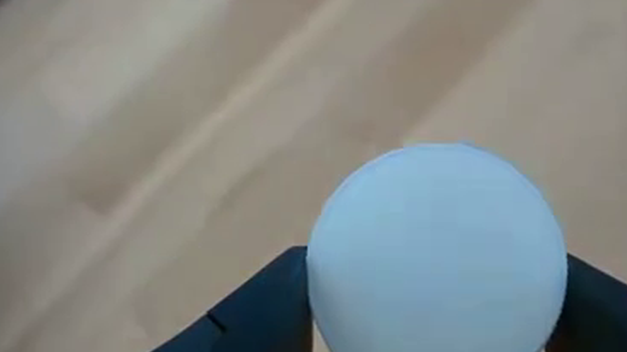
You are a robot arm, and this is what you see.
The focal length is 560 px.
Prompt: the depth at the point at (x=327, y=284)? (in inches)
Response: 3.7 inches.

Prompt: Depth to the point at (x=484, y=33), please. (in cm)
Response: 33.0 centimetres.

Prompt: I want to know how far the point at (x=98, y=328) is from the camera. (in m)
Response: 0.317 metres.

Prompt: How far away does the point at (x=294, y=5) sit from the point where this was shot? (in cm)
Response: 34.5 centimetres.

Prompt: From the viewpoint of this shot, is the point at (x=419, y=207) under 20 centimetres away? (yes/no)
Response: Yes.

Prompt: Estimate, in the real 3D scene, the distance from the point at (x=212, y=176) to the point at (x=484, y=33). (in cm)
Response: 18.4 centimetres.

